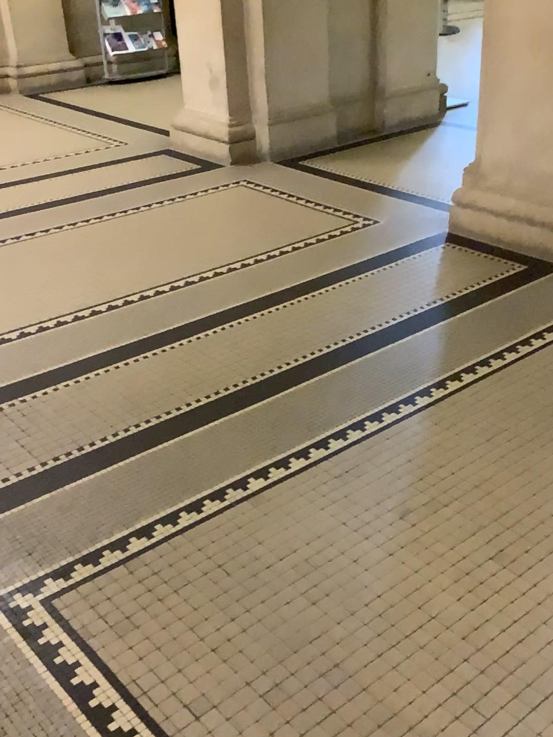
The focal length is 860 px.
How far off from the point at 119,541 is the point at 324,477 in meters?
0.62

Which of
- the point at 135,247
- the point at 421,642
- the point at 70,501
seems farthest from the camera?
the point at 135,247

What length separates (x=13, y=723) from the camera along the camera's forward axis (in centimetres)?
177

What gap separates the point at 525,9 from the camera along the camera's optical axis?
3731 mm

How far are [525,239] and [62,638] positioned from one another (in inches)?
115

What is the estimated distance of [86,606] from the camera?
2.06 m

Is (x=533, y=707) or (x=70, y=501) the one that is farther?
(x=70, y=501)

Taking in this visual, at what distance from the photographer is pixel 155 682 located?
1834 mm

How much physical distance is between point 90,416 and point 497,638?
60.9 inches

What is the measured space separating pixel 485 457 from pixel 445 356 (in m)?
0.68

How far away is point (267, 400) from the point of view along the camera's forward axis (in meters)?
2.92

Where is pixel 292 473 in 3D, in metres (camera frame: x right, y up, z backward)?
(0.05, -0.31, -2.52)

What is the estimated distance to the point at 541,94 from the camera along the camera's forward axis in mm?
3806

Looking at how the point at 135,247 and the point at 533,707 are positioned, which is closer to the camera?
the point at 533,707

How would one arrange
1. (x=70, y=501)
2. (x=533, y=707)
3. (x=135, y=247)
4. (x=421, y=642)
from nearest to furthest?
(x=533, y=707), (x=421, y=642), (x=70, y=501), (x=135, y=247)

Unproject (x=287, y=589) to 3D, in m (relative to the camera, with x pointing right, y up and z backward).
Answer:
(0.03, -0.54, -2.08)

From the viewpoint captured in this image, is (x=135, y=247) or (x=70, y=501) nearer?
(x=70, y=501)

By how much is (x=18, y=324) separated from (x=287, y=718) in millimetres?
2322

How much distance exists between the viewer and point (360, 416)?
9.14 ft

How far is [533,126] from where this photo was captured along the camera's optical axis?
390cm

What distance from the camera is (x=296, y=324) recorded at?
11.4ft

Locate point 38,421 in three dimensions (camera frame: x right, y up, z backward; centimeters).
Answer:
(-79, -17, -286)

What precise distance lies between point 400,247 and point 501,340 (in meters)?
1.10
